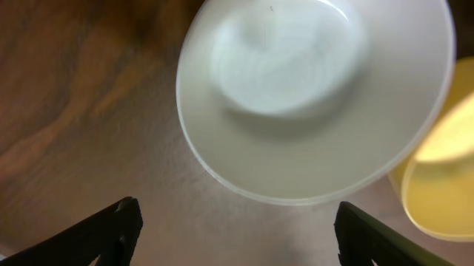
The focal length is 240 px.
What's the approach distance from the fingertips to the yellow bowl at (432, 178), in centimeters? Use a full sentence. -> Moving straight along its axis, the tool tip reaches the level of the yellow bowl at (432, 178) after 8.0 cm.
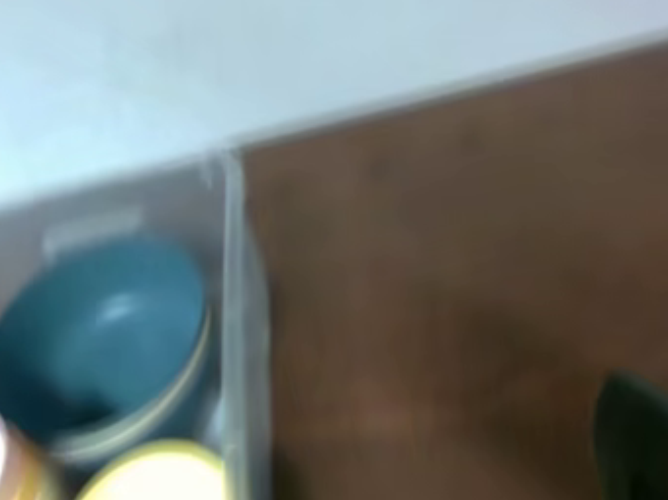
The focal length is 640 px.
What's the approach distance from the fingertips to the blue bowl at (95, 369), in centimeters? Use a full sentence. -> Moving straight along its axis, the tool tip reaches the level of the blue bowl at (95, 369) after 29.9 cm.
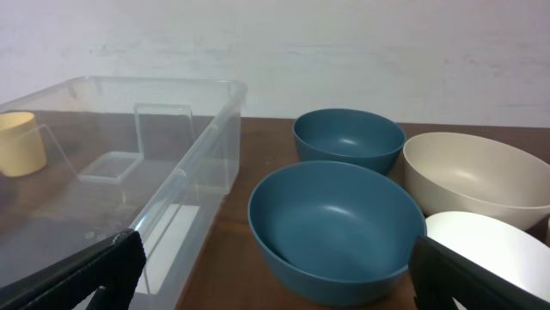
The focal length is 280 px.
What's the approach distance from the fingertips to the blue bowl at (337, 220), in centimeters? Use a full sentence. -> Moving straight along its axis, the tool tip reaches the level of the blue bowl at (337, 220) after 20.1 cm.
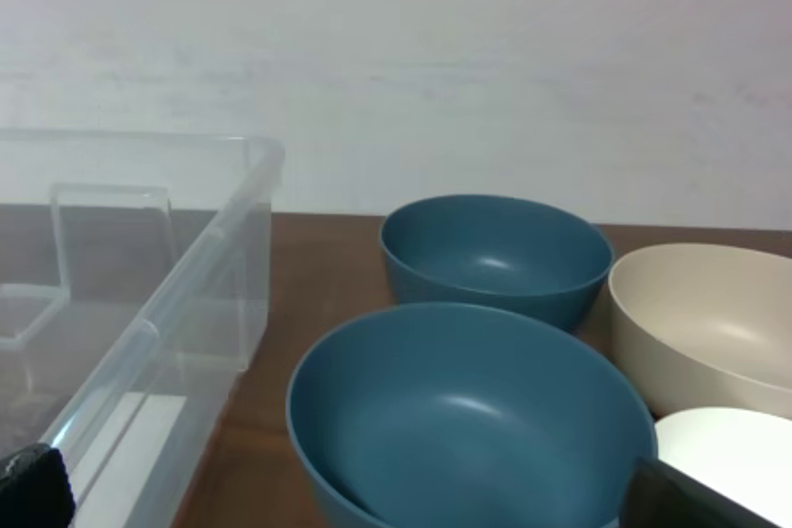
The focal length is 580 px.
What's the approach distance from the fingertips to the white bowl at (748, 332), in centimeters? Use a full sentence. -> Moving straight along its axis, the tool tip reaches the level of the white bowl at (748, 332) after 29.1 cm.
